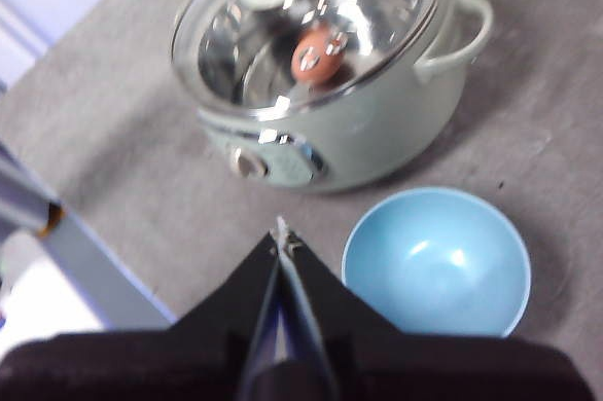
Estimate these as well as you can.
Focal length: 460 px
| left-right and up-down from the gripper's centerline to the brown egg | right by 2.8 cm, up by 2.3 cm |
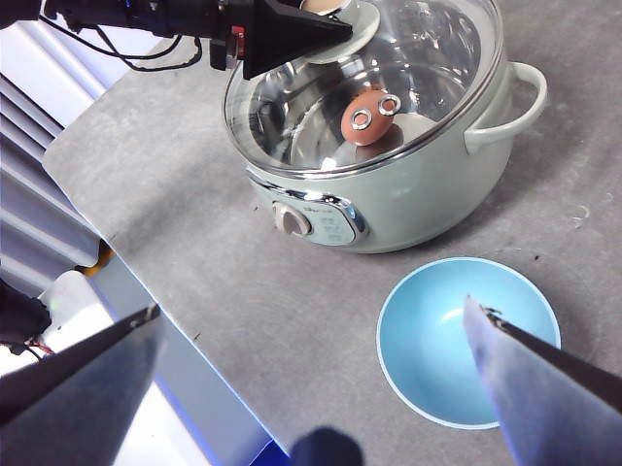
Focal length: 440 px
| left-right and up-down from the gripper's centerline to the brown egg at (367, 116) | right by 3.6 cm, up by 3.6 cm |
